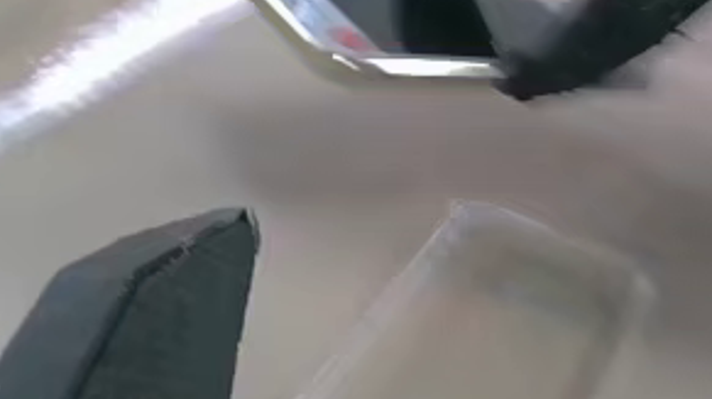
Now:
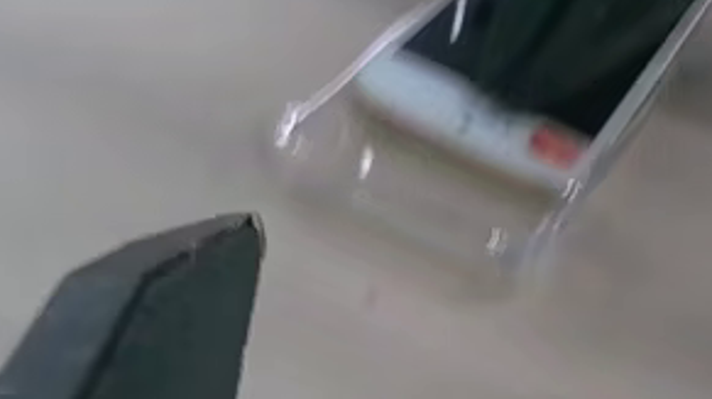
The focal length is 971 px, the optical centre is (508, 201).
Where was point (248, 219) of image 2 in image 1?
on the gripper
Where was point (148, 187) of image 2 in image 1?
out of view
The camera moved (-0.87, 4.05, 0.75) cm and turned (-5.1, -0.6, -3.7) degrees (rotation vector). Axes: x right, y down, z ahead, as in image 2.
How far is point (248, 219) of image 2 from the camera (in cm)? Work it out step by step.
In image 1: it moves with the camera, so can't triangulate
Depth by eye ≈ 9.7 cm
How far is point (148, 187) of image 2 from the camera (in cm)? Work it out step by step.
In image 1: out of view, so can't triangulate
Depth by eye ≈ 16.6 cm
